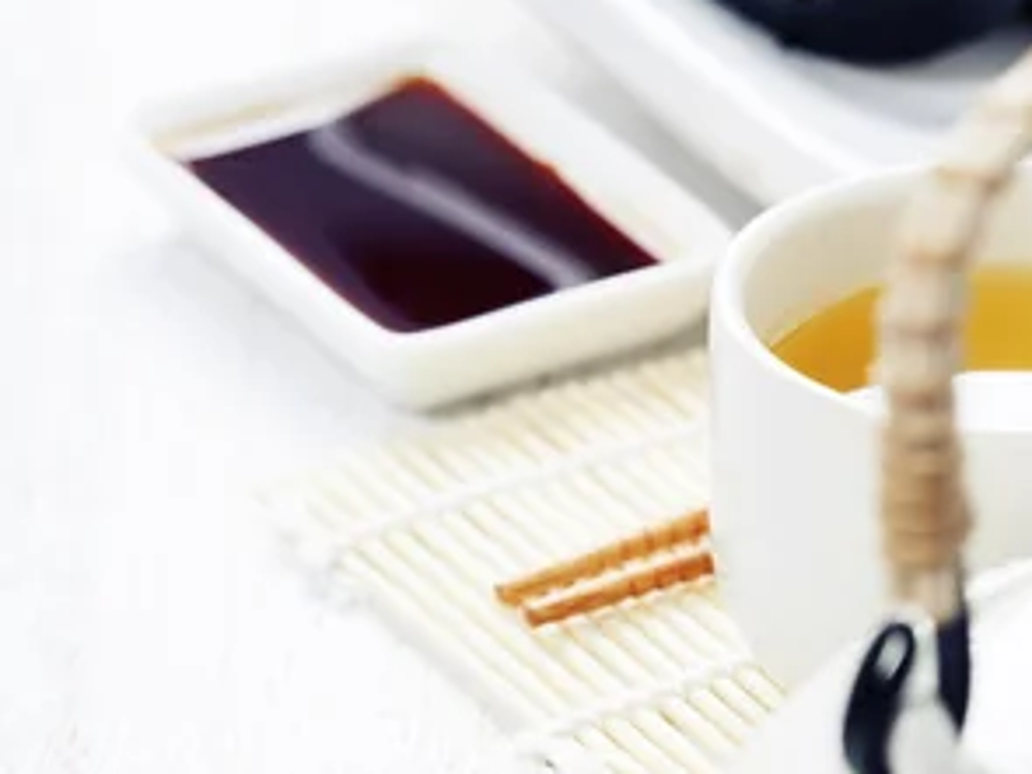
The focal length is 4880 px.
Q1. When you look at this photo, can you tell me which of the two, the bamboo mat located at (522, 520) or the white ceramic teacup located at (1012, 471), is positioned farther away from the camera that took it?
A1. bamboo mat

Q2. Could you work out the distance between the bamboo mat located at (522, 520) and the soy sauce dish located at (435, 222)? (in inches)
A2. 2.4

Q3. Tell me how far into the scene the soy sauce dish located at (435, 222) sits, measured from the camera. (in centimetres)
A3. 67.8

